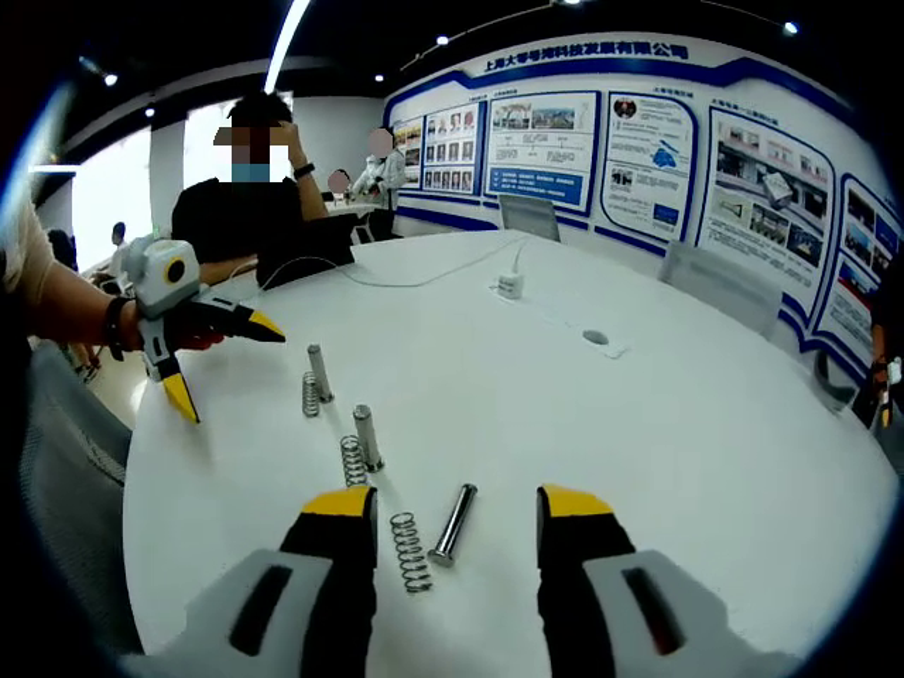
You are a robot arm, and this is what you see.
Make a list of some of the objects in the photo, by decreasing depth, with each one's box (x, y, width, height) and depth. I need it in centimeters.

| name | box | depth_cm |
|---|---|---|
| gray mesh chair | [499, 195, 62, 47] | 155.8 |
| black laptop | [256, 213, 104, 77] | 57.9 |
| white charger plug | [497, 271, 27, 28] | 47.2 |
| metal spring | [302, 371, 19, 46] | 25.0 |
| metal pin | [308, 345, 25, 58] | 23.2 |
| metal spring | [340, 435, 29, 52] | 19.5 |
| metal pin | [353, 404, 31, 69] | 17.3 |
| metal spring | [390, 511, 42, 82] | 14.4 |
| metal pin | [428, 483, 49, 85] | 14.1 |

